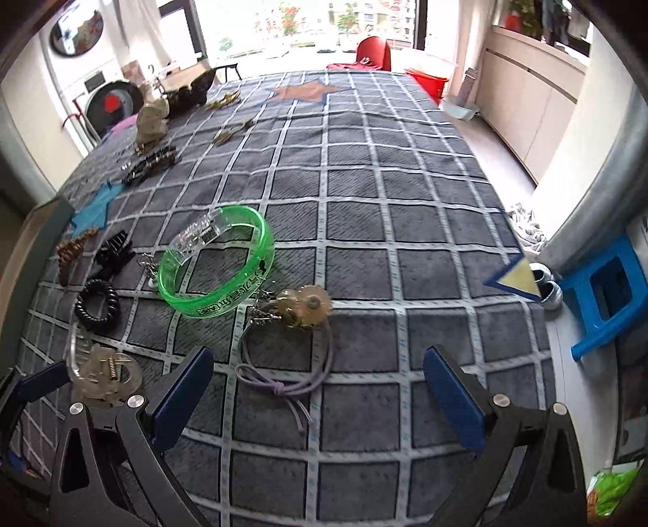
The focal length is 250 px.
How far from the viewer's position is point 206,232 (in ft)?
0.51

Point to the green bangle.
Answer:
(216,267)

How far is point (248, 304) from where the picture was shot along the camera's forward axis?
0.14m

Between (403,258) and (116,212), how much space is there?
0.914 ft

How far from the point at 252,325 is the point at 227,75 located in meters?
1.93

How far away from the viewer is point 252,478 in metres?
0.09

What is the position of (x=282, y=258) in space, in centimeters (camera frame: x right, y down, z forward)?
(-2.1, -1.1, 14.9)

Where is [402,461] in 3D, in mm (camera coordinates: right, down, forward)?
(40, 86, 88)

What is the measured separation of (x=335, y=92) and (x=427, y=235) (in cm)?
28.5

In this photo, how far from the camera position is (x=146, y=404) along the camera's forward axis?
6.1cm

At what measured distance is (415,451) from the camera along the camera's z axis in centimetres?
9.0

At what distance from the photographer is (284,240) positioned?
157 mm

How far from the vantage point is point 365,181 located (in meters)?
0.18

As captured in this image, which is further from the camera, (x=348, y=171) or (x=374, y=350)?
(x=348, y=171)

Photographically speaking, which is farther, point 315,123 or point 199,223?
point 315,123

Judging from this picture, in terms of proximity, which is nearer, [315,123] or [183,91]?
[315,123]

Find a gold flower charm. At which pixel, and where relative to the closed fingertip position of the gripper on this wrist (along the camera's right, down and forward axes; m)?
(304, 305), offset (-0.007, -0.023, -0.011)

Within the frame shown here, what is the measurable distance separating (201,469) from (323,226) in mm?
162

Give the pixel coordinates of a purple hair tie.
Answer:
(283, 365)

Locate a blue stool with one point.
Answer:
(608, 292)

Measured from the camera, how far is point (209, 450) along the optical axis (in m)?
0.10
